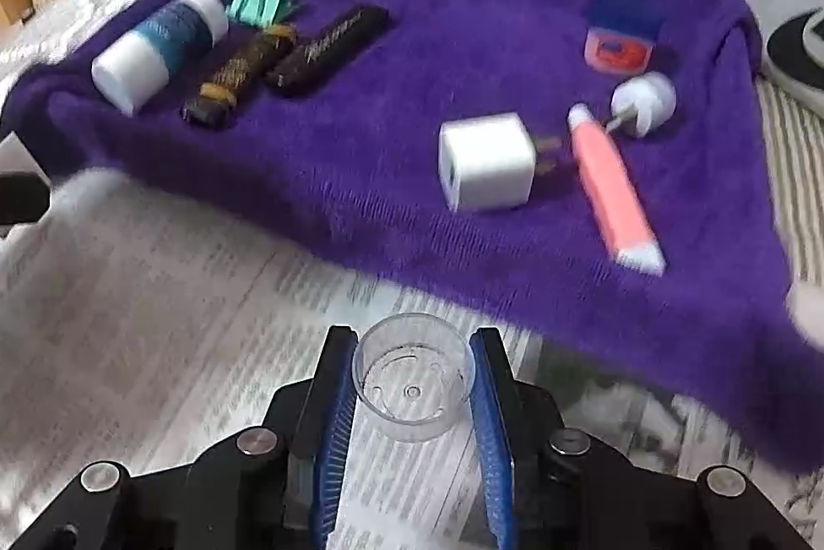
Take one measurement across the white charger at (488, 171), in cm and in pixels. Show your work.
Actual size ≈ 3.3 cm
Edge pixels: (484, 117), (491, 208)
Size in pixels = sqrt((491 - 484)^2 + (208 - 117)^2) = 91 px
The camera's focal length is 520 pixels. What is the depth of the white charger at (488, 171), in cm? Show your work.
Distance from the camera = focal length * actual size / size in pixels = 520 * 3.3 / 91 = 18.9 cm
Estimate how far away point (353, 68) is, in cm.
25.3
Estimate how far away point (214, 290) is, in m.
0.18
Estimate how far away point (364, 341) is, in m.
0.13
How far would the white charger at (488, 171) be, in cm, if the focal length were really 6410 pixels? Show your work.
Distance from the camera = focal length * actual size / size in pixels = 6410 * 3.3 / 91 = 232.5 cm
